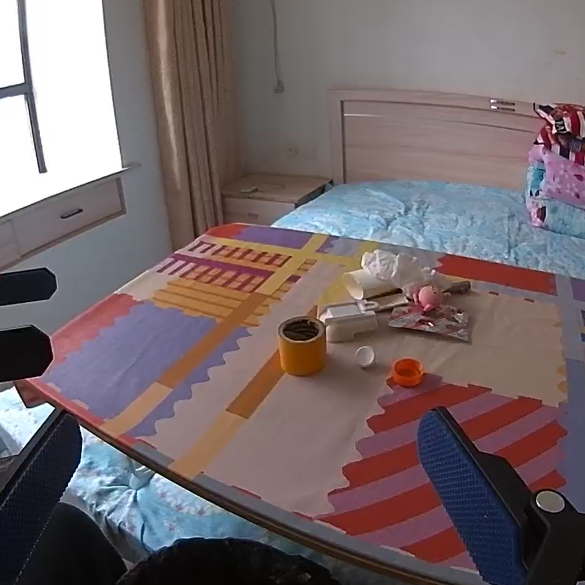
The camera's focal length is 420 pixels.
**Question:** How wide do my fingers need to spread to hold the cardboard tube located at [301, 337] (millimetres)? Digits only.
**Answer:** 45

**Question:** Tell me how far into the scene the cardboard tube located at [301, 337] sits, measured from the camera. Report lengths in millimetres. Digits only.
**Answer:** 425

